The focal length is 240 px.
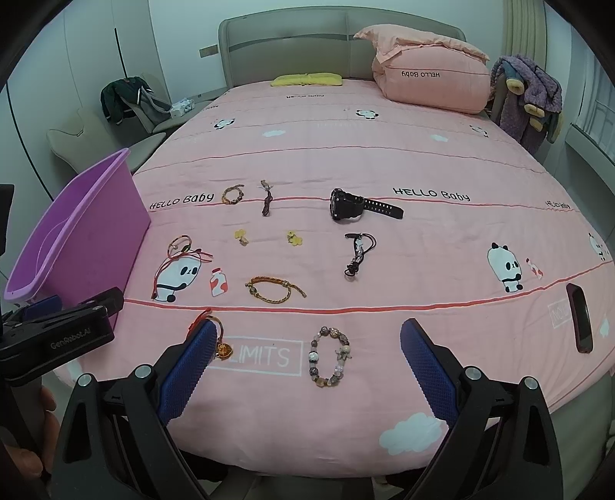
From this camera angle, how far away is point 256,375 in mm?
259

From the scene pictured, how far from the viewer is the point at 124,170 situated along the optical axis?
0.335 meters

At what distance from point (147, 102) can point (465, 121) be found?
1862mm

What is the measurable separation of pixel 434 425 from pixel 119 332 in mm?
485

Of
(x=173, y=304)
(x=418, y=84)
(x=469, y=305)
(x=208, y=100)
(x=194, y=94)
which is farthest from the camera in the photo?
(x=194, y=94)

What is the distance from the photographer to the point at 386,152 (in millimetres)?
579

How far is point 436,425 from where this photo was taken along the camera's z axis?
0.202m

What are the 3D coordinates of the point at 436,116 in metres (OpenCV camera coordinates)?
(0.606, -0.697, 0.846)

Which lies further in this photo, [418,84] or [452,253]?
[418,84]

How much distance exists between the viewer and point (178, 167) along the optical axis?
610 millimetres

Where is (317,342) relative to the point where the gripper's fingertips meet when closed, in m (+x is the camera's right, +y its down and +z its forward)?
(0.009, 0.063, 0.154)

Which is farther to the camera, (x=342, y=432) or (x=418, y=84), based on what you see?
(x=418, y=84)

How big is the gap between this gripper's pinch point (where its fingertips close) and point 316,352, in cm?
15.9

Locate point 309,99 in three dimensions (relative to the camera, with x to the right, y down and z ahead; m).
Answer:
(0.002, -0.810, 0.975)

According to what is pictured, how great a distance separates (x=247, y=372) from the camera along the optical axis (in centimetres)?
26.2

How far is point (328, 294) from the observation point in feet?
1.055

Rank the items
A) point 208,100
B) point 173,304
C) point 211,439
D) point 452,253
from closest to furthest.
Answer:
1. point 211,439
2. point 173,304
3. point 452,253
4. point 208,100

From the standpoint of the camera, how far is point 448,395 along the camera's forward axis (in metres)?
0.063

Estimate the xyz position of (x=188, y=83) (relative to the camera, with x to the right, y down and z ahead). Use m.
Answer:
(-1.096, -1.619, 1.464)

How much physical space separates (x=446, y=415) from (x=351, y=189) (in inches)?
18.24

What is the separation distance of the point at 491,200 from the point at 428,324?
1.364 ft

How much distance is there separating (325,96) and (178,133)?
2.483 ft

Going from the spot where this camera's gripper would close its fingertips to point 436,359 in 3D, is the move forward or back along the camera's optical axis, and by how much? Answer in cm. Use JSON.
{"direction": "back", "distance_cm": 5.0}

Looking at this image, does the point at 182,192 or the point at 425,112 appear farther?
the point at 425,112

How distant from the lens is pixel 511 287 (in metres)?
0.300

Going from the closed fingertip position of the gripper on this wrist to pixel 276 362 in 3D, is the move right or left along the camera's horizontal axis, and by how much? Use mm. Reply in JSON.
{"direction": "left", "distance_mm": 42}

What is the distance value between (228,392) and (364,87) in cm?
161.7
